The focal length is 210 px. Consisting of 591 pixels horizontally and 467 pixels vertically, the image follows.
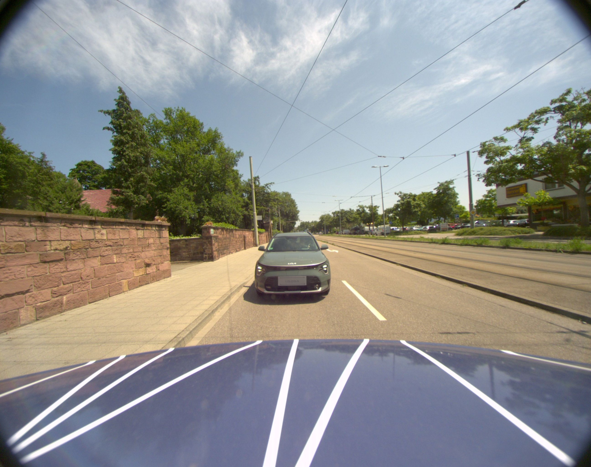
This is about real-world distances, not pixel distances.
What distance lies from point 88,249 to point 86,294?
1005 mm

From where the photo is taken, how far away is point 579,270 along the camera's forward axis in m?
6.42

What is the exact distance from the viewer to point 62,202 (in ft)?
63.3

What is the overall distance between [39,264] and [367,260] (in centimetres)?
1188

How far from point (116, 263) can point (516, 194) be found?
130 ft

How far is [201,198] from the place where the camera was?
91.7 feet

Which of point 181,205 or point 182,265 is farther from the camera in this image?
point 181,205

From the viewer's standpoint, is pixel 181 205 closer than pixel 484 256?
No

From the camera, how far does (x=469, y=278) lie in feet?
21.1

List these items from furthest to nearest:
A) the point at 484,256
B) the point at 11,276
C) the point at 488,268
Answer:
the point at 484,256 > the point at 488,268 > the point at 11,276

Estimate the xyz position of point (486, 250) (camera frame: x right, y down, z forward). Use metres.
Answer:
(10.94, 0.82, 11.99)

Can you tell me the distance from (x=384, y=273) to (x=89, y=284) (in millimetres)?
8755

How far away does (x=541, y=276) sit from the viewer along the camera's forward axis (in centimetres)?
615

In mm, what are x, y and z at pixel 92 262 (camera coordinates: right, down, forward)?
(-4653, 598, 4730)

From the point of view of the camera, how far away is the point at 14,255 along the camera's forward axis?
134 inches

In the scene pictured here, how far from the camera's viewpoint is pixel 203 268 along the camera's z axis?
34.9 feet

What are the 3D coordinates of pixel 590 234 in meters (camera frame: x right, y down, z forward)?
(21.02, -0.08, 14.83)

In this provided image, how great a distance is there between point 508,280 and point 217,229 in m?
13.1

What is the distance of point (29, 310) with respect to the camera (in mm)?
3568

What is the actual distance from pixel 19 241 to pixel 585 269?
554 inches

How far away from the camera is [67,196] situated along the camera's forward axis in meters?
19.0

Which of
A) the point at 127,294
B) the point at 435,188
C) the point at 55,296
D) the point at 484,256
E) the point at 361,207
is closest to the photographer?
the point at 55,296
